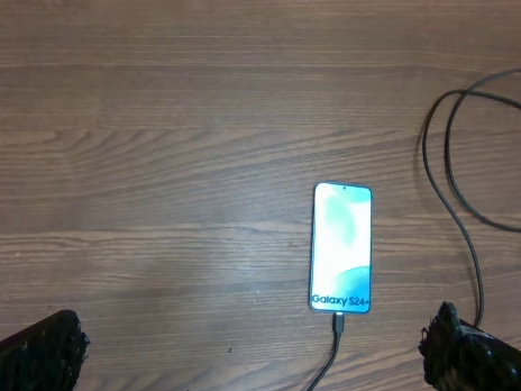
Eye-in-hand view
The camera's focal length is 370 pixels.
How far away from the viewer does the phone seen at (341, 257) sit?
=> It's about 44.9 cm away.
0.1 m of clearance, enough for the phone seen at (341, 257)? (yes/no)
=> Yes
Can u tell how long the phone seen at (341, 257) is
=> Around 15.8 cm, longest side.
